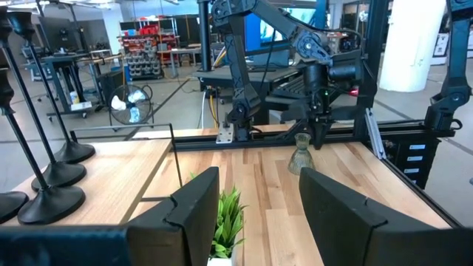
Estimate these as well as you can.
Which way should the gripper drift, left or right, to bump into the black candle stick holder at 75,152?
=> left
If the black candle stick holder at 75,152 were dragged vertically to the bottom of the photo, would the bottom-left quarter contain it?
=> yes
